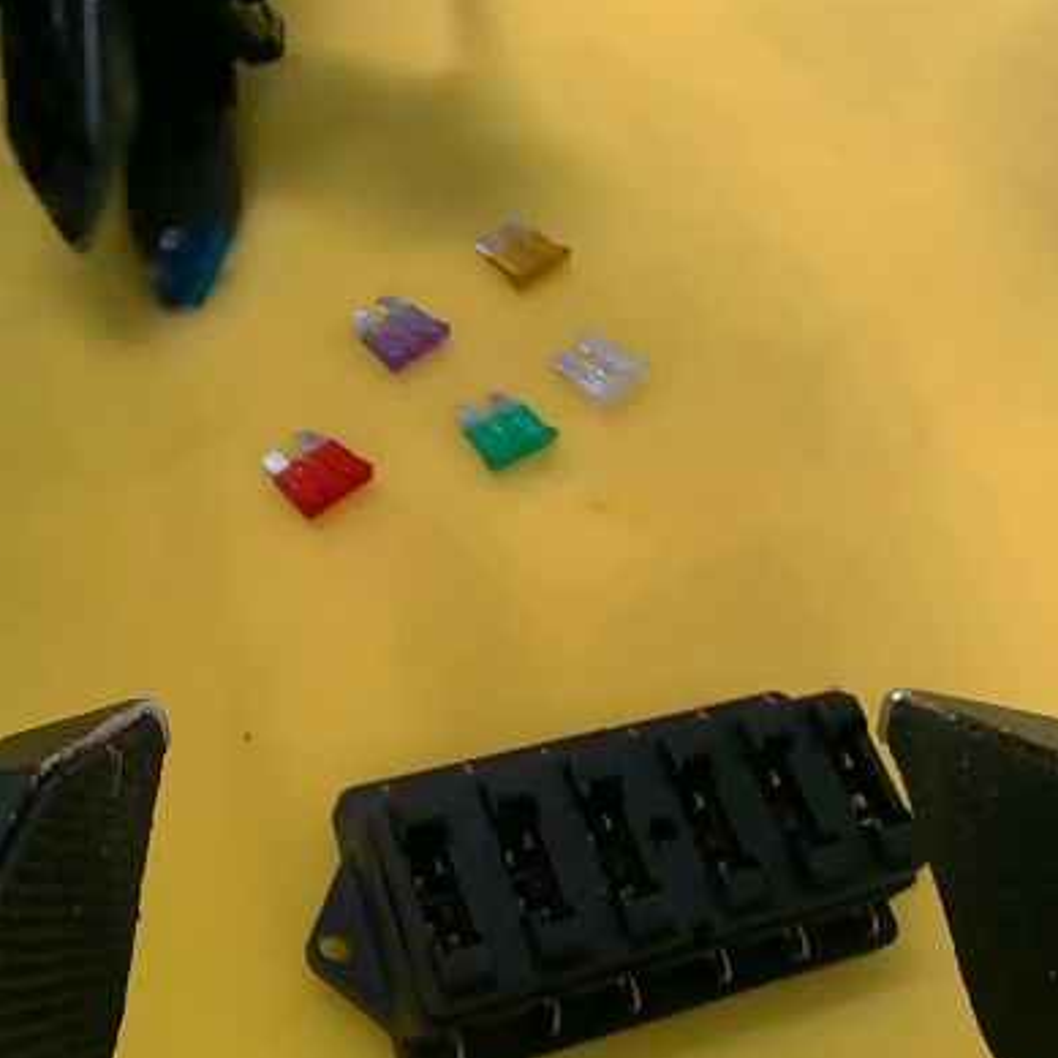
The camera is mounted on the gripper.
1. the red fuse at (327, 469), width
Looks like 1.8 centimetres.
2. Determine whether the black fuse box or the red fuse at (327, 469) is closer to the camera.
The black fuse box is closer to the camera.
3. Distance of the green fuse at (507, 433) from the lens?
24.3 centimetres or so.
